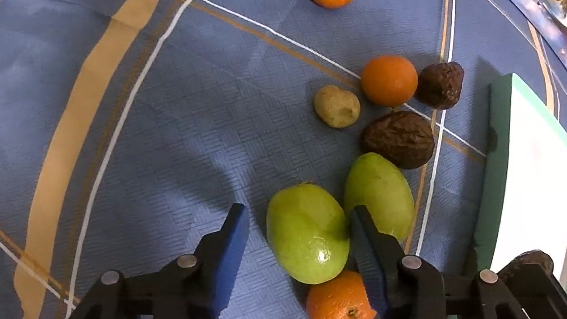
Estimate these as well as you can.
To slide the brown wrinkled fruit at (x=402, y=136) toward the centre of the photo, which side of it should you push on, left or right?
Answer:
Right.
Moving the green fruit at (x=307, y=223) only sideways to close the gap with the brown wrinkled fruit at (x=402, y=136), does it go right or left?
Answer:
Right.
